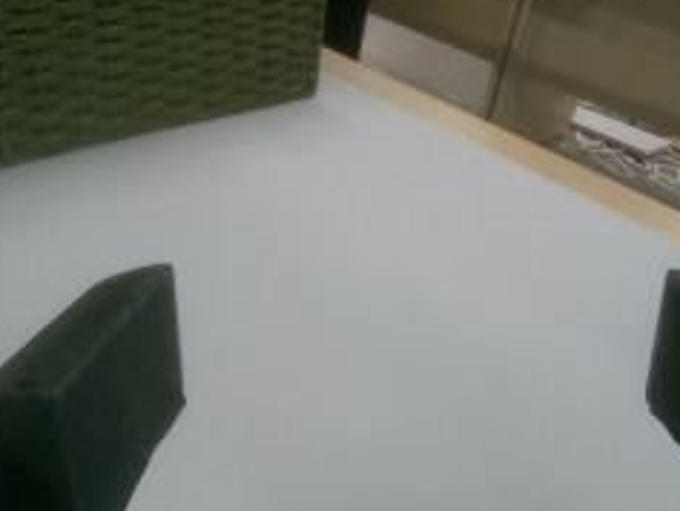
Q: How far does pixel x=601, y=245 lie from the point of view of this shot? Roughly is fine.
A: 16 inches
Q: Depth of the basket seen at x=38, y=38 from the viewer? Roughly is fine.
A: 15 inches
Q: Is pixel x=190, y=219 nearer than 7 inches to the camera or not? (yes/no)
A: no
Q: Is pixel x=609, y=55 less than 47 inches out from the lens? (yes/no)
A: no
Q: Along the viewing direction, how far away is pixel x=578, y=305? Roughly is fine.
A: 14 inches
